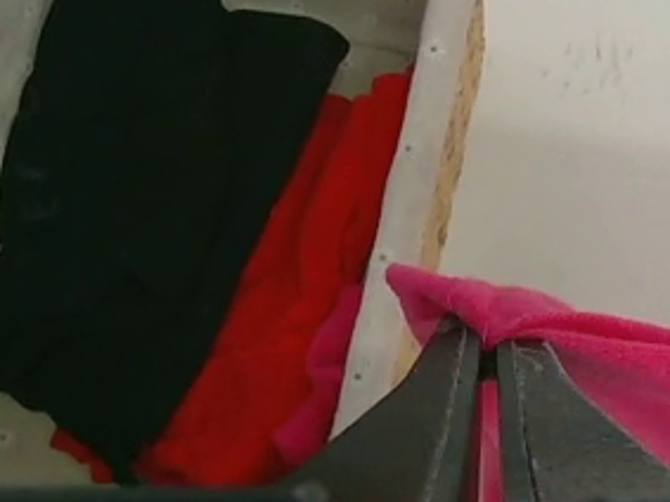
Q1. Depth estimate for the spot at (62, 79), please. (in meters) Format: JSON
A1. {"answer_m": 0.525}

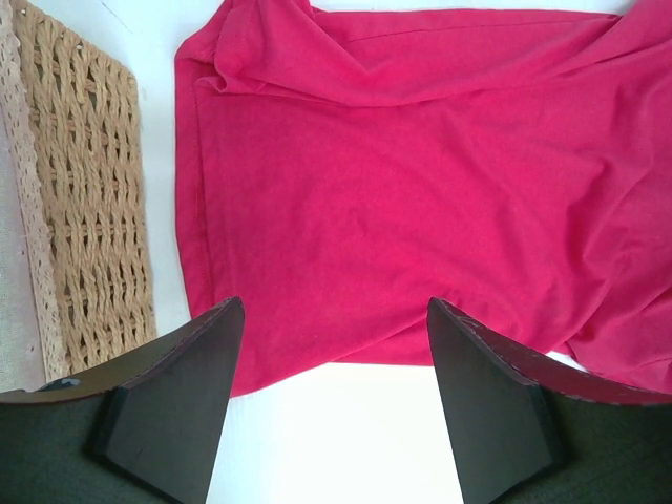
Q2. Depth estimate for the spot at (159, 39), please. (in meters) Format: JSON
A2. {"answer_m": 0.338}

